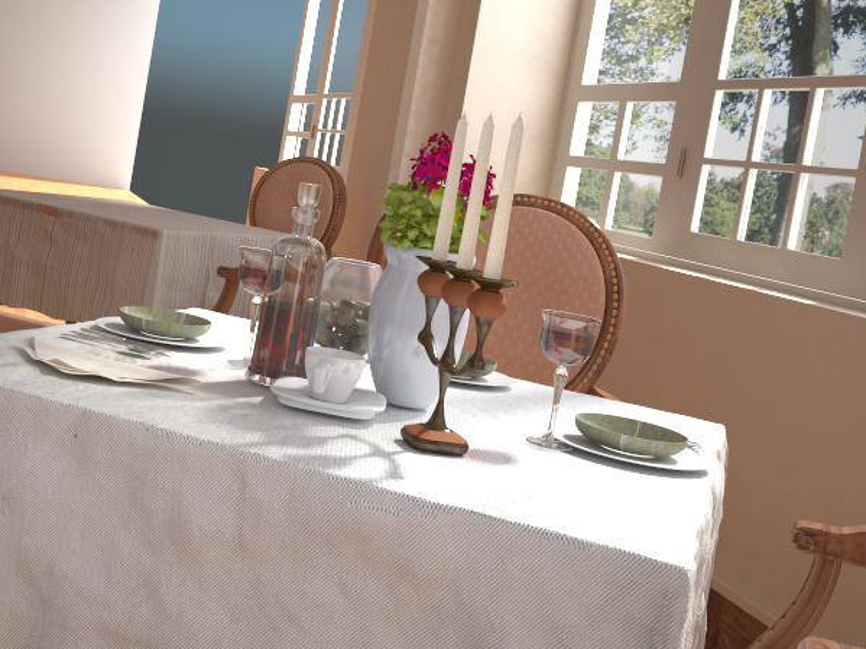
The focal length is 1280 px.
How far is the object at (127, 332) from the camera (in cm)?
160.6
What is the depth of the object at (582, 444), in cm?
135.5
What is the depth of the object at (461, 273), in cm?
121.7
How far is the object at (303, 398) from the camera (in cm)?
132.2
